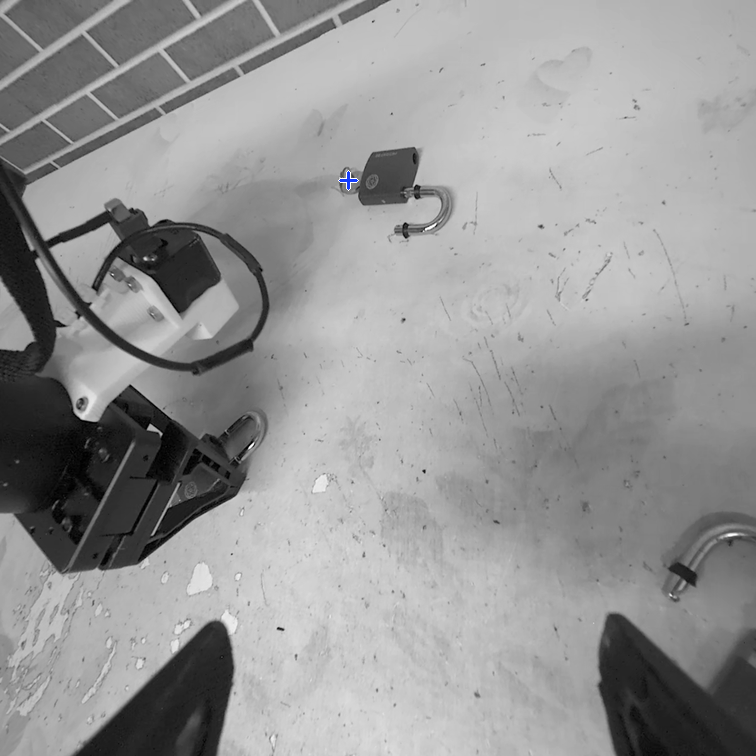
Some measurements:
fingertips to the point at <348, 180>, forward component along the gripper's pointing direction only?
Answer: About 29.4 cm.
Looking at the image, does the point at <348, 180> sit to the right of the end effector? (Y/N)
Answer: N.
